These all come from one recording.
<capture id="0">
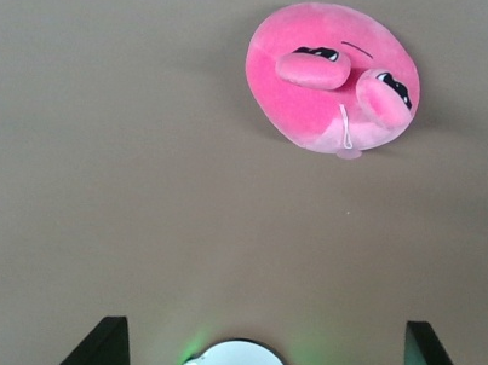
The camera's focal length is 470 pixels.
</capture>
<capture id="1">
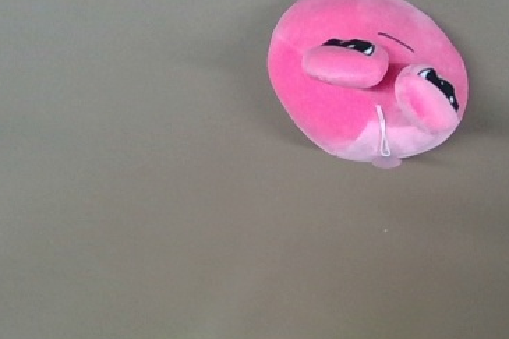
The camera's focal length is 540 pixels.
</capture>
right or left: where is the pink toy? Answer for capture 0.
right
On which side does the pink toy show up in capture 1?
right
